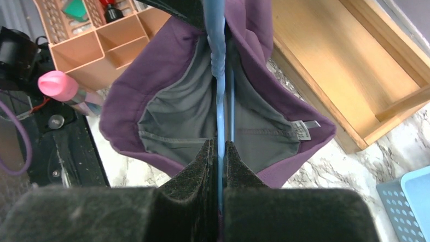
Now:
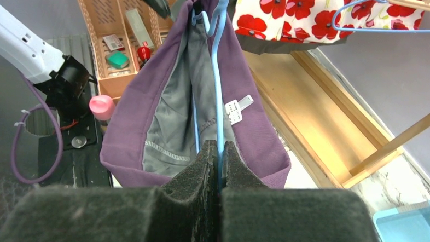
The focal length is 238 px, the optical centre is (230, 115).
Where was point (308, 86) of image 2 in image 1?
[325, 5]
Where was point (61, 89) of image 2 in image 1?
[2, 74]
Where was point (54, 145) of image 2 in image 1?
[32, 129]
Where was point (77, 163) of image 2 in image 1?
[60, 146]
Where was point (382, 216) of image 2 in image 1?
[414, 177]
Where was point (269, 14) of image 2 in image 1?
out of view
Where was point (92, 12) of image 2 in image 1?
out of view
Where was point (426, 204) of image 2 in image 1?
out of view
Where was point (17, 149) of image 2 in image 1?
out of view
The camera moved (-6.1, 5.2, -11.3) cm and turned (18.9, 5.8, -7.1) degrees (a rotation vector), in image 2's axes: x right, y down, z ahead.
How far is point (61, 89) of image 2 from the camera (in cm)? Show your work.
Match in image 1: (2, 74)
Lens distortion: small
Corrected for the turn = (2, 74) rotated by (-18.9, -5.8, 7.1) degrees = (-40, 121)
Shift in x = -40 - 61 = -101 px
Pixels from centre = -40 - 230 = -270 px
Depth = (focal length × move right - pixels from centre × move ahead) / shift = (238 × (-6.1) - (-270) × (-11.3)) / (-101) = (-1451.8 - 3051) / (-101) = -4502.8 / (-101) = 44.6 cm
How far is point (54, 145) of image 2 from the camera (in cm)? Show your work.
Match in image 1: (32, 129)
Lens distortion: small
Corrected for the turn = (32, 129) rotated by (-18.9, -5.8, 7.1) degrees = (-33, 186)
Shift in x = -33 - 54 = -87 px
Pixels from centre = -33 - 230 = -263 px
Depth = (focal length × move right - pixels from centre × move ahead) / shift = (238 × (-6.1) - (-263) × (-11.3)) / (-87) = (-1451.8 - 2971.9) / (-87) = -4423.7 / (-87) = 50.8 cm
